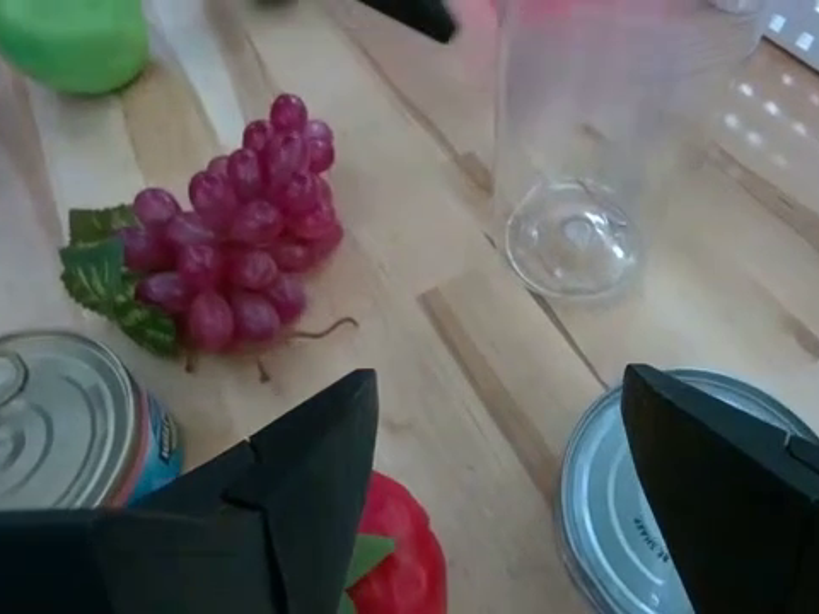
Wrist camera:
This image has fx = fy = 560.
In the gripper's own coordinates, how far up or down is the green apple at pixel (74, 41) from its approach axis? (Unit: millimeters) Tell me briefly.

You'd move 82 mm up.

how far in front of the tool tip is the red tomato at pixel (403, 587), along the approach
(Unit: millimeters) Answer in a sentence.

The approach depth from the fingertips to the red tomato at pixel (403, 587) is about 5 mm.

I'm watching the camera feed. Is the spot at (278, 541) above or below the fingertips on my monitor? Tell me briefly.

The spot at (278, 541) appears below the fingertips in the image.

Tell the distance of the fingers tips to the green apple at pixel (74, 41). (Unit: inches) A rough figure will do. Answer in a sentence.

The green apple at pixel (74, 41) sits 12 in from the gripper's fingertips.

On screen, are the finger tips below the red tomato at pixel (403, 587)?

No.

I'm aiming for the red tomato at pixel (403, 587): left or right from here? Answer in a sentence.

With the gripper as reference, the red tomato at pixel (403, 587) sits to the left.

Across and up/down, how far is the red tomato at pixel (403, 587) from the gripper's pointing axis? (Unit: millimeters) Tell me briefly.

Shift 24 mm left and 55 mm down.

